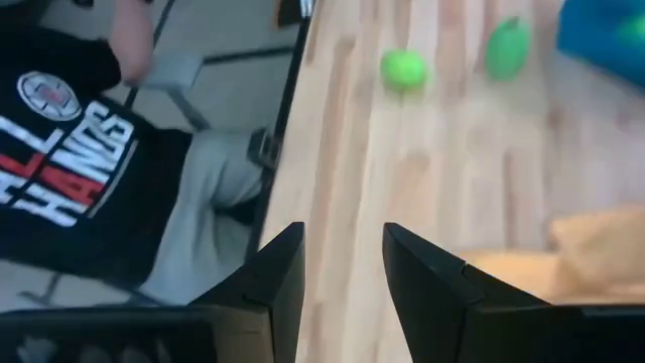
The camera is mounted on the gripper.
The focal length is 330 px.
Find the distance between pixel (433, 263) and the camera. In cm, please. About 7.8 cm.
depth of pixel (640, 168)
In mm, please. Looks like 361 mm.
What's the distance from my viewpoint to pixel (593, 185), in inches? 14.6 in or so.
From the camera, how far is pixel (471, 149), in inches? I'd estimate 17.0 in.
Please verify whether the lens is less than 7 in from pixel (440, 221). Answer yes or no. No.
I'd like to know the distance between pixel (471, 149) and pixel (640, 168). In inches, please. That's roughly 6.9 in.
